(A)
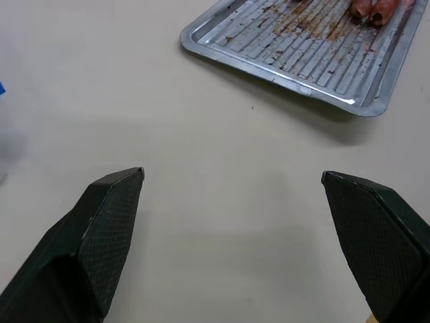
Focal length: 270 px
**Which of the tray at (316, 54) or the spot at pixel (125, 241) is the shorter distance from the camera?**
spot at pixel (125, 241)

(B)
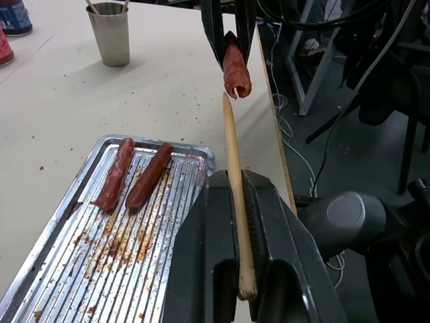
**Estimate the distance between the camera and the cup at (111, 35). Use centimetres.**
41.6

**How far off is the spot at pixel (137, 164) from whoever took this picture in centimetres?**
29.8

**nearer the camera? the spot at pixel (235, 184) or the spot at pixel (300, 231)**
spot at pixel (300, 231)

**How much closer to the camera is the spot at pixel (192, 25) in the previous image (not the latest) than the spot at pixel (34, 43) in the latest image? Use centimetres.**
29.6

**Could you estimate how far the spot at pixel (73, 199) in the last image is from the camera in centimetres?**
25.7

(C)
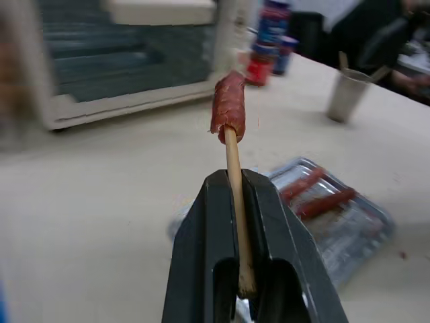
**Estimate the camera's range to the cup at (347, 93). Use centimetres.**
49.0

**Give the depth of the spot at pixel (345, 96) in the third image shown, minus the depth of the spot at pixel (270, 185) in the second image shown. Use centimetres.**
41.6

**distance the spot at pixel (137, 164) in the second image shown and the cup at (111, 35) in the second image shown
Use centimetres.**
24.7

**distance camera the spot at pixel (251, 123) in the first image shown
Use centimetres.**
15.9

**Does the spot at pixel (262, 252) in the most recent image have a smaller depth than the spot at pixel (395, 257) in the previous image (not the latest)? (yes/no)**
Yes.

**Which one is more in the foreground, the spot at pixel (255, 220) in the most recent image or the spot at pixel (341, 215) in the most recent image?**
spot at pixel (255, 220) in the most recent image

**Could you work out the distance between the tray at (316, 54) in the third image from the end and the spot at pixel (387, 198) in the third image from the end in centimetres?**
15.9

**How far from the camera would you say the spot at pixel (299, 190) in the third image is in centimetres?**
30.9

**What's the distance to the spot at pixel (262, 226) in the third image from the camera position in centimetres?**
6.6

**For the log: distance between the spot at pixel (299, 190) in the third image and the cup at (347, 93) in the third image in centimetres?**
28.4

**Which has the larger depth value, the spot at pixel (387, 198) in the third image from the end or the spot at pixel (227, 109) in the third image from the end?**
spot at pixel (227, 109) in the third image from the end

